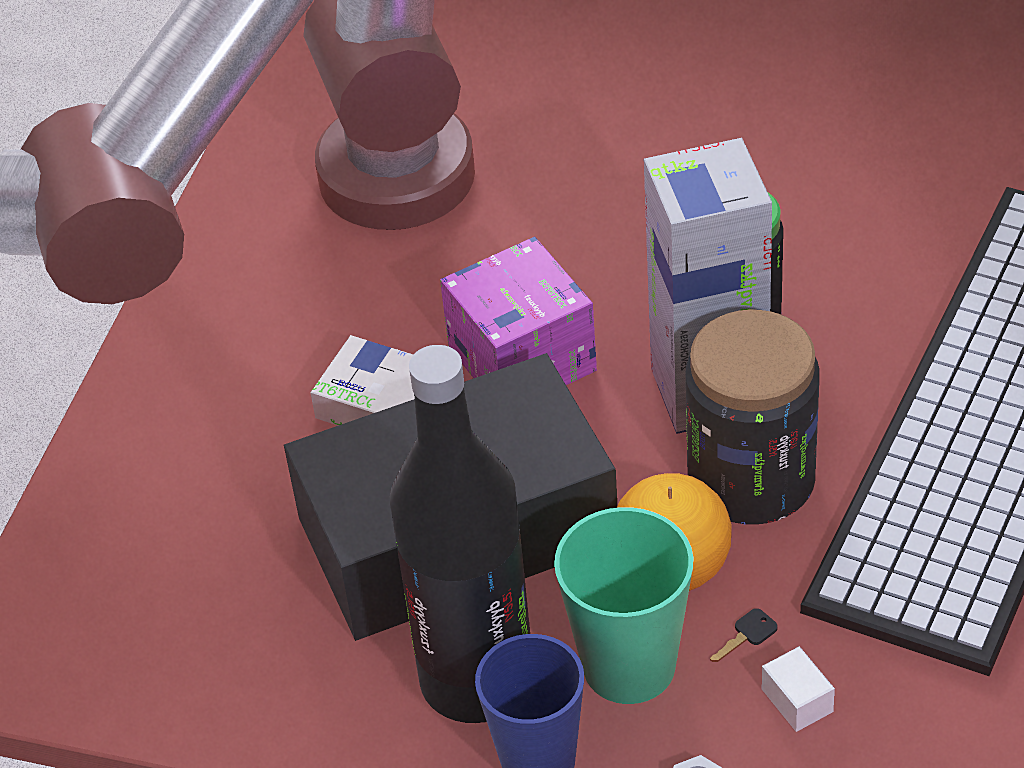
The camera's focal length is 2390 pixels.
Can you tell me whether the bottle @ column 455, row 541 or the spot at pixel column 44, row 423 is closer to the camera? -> the bottle @ column 455, row 541
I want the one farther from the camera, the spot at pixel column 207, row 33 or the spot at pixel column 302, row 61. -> the spot at pixel column 302, row 61
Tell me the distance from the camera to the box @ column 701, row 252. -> about 1.57 m
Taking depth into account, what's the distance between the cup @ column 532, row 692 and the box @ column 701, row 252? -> about 0.31 m
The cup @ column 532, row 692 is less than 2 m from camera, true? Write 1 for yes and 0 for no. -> 1
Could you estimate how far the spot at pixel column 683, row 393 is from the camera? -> about 1.67 m
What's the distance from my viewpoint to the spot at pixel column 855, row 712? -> about 1.53 m
